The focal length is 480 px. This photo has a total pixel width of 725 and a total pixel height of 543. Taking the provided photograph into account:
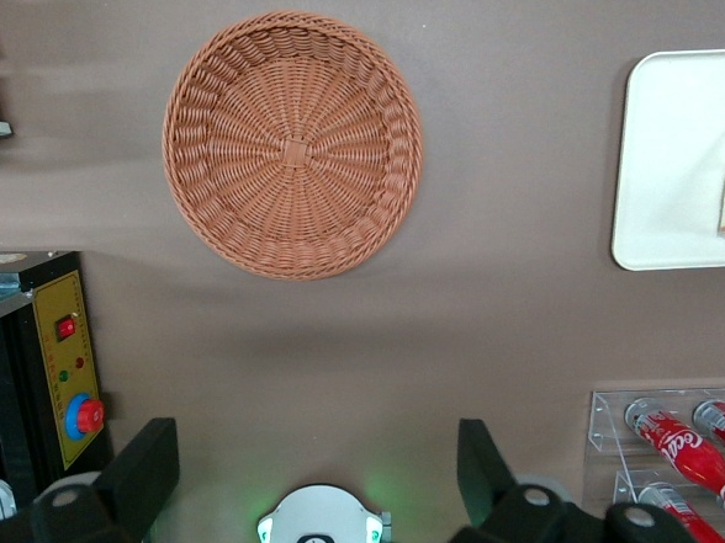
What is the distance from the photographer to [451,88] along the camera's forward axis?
0.574 meters

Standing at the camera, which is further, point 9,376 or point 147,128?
point 147,128

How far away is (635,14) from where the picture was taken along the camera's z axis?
559 mm

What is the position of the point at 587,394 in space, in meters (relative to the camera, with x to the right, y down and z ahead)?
(0.322, 0.176, 0.684)

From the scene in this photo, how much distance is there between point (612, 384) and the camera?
0.681 m

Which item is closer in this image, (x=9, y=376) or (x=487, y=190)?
(x=9, y=376)

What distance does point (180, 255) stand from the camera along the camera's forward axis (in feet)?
2.025

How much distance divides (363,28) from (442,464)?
601mm

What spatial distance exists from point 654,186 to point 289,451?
611 mm

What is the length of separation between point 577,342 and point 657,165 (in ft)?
0.824

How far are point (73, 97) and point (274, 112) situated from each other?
0.793 ft

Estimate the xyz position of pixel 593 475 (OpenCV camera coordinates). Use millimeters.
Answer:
(347, 308, 717)

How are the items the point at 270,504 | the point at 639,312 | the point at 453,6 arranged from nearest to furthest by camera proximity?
the point at 453,6 < the point at 639,312 < the point at 270,504

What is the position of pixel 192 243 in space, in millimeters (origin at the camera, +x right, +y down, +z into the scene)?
(-219, -37, 613)

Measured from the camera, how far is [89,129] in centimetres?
57.5

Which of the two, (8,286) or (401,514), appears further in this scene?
(401,514)

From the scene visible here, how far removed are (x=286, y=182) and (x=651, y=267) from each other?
49.1 centimetres

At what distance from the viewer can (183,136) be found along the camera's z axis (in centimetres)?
54.5

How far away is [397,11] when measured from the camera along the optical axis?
55.1 centimetres

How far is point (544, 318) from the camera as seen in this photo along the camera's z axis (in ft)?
2.141

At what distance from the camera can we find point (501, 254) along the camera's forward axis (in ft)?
2.061

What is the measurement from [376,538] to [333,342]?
30.0cm

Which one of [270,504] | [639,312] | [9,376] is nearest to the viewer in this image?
[9,376]
